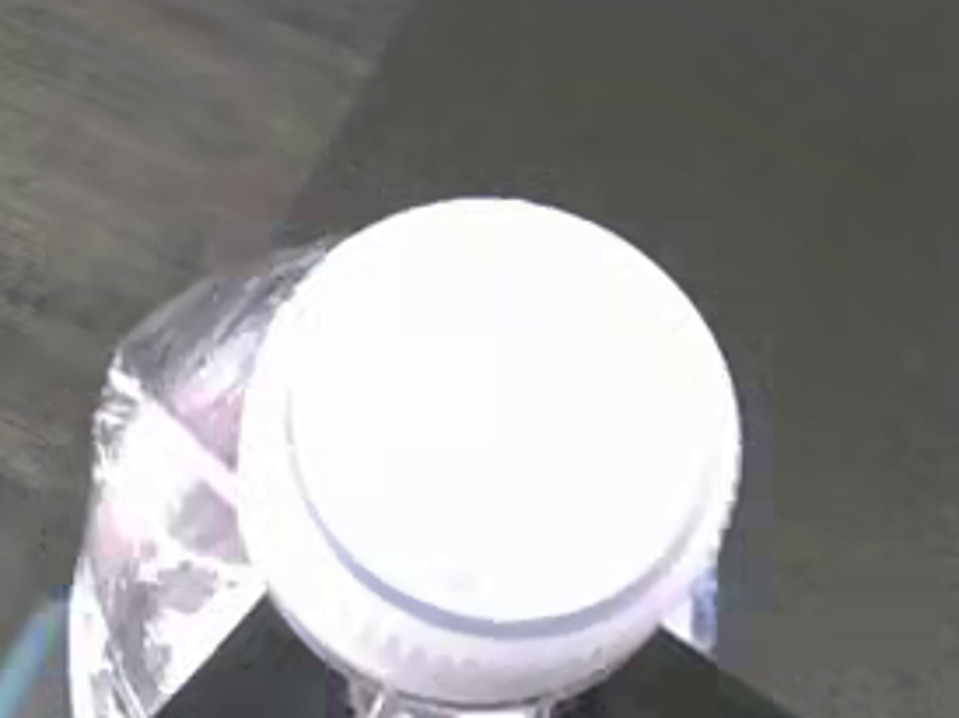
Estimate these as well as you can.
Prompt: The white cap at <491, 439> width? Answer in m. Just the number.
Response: 0.029

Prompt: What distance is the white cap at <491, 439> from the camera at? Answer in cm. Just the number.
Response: 7.9

